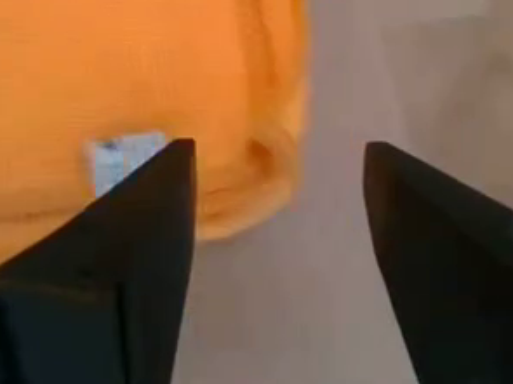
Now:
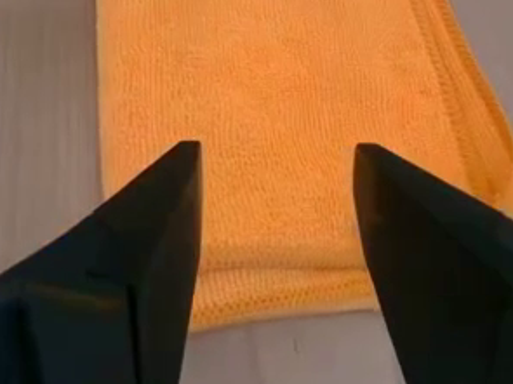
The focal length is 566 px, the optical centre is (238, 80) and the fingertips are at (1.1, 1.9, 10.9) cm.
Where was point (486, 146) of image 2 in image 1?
[277, 35]
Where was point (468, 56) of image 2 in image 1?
out of view
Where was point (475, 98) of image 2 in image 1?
out of view
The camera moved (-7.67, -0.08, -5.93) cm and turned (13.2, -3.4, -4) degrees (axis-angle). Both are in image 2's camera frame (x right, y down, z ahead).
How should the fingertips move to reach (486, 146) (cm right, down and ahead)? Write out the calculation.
Same point in image 1: (277, 35)
Lens distortion: small
Without the rotation = (277, 35) rotated by (-13.2, 3.4, 4) degrees = (310, 170)
Disparity in x = 310 - 486 = -176 px
Pixels from centre = 310 - 238 = 72 px
Depth = (focal length * move right - pixels from centre * move ahead) / disparity = (566 * (-7.67) - 72 * (-5.93)) / (-176) = (-4341.22 - (-426.96)) / (-176) = -3914.26 / (-176) = 22.2 cm
Right of the camera = (x - centre x) * depth / focal length = (486 - 238) * 22.2 / 566 = 9.7 cm
Down from the camera = (y - centre y) * depth / focal length = (146 - 80) * 22.2 / 566 = 2.6 cm
From the fingertips = (right, down, depth) - fingertips = (9.7, 2.6, 22.2) - (1.1, 1.9, 10.9) = (8.6, 0.7, 11.3) cm
Between the fingers? no
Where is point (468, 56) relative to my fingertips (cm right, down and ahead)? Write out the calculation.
Same point in image 1: out of view, so can't triangulate
Depth: about 24.5 cm
Right of the camera = (x - centre x) * depth / focal length = (468 - 238) * 24.5 / 566 = 10.0 cm
Down from the camera = (y - centre y) * depth / focal length = (56 - 80) * 24.5 / 566 = -1.0 cm
From the fingertips = (right, down, depth) - fingertips = (10.0, -1.0, 24.5) - (1.1, 1.9, 10.9) = (8.9, -2.9, 13.6) cm
Between the fingers? no
